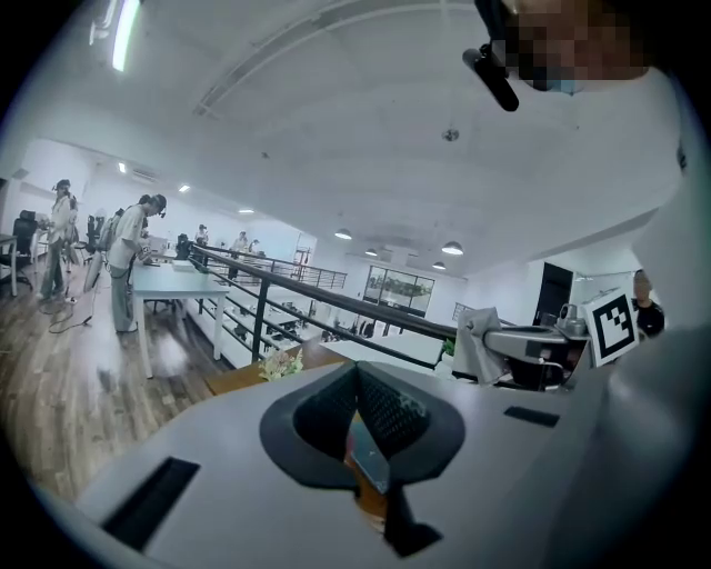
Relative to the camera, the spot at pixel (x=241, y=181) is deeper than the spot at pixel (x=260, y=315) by 138 cm.
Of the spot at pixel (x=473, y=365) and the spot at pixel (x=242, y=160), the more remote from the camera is the spot at pixel (x=242, y=160).
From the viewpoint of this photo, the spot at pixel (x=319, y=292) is 104 cm away.
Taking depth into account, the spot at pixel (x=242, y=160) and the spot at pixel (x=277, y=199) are 120 cm apart.
